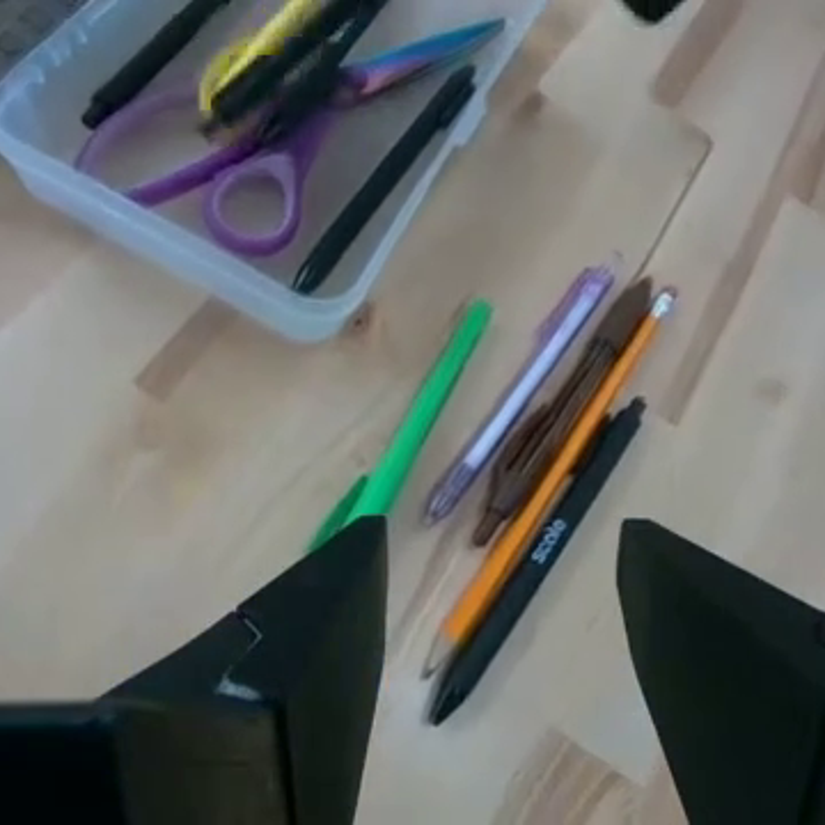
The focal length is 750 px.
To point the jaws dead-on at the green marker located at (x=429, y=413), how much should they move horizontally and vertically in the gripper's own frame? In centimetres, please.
Left 1.4 cm, then down 3.9 cm

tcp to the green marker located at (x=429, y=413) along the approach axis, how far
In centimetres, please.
17.6 cm

